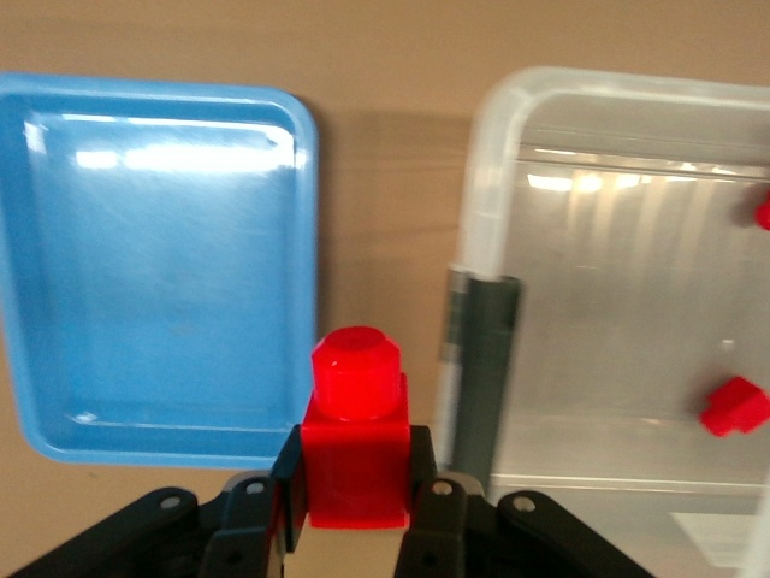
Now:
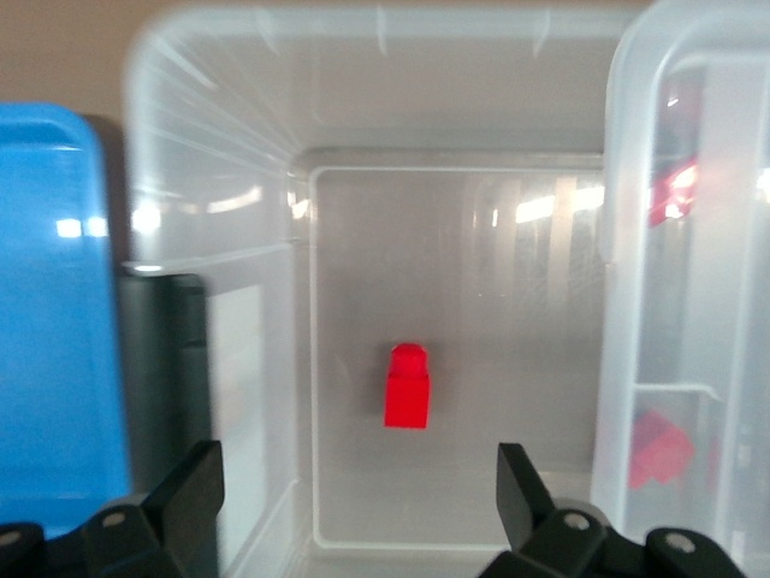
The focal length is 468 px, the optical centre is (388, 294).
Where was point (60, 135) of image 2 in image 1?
[273, 115]
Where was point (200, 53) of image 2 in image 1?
[539, 104]
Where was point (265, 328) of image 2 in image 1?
hidden
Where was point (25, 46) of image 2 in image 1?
[242, 29]
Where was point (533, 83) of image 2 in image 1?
[750, 130]
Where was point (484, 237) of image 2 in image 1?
[627, 231]
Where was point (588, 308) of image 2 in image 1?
[701, 294]
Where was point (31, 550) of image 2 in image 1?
on the gripper
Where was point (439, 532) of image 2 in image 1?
[551, 465]
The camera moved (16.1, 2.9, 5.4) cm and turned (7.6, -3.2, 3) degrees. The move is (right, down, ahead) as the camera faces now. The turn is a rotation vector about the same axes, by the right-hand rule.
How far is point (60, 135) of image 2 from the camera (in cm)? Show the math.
Match in image 1: (273, 115)
Lens distortion: small
With the camera's turn undone = (273, 115) rotated by (-7.6, 3.2, -3) degrees = (297, 190)
Shift in x = 297 - 60 = 237 px
Pixels from centre = 297 - 388 = -91 px
Depth = (focal length · move right - pixels from centre · move ahead) / shift = (468 · 16.1 - (-91) · 5.4) / 237 = (7534.8 - (-491.4)) / 237 = 8026.2 / 237 = 33.9 cm
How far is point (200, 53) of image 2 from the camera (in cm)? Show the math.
Match in image 1: (539, 104)
Lens distortion: small
With the camera's turn undone = (539, 104) rotated by (-7.6, 3.2, -3) degrees = (553, 162)
Shift in x = 553 - 200 = 353 px
Pixels from centre = 553 - 388 = 165 px
Depth = (focal length · move right - pixels from centre · move ahead) / shift = (468 · 16.1 - 165 · 5.4) / 353 = (7534.8 - 891) / 353 = 6643.8 / 353 = 18.8 cm
